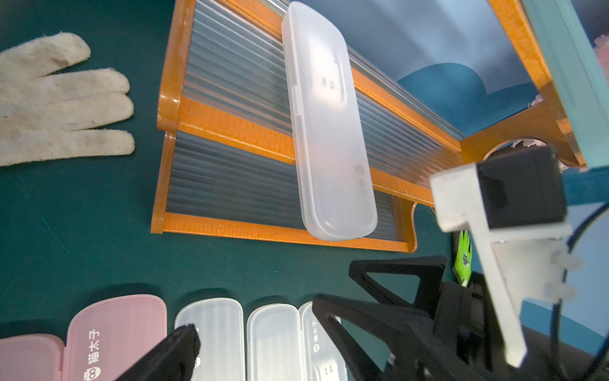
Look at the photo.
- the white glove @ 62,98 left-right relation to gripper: left
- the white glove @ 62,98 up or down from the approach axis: up
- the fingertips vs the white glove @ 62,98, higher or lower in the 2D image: lower
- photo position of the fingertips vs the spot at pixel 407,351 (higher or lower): higher
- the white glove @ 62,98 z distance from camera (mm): 219
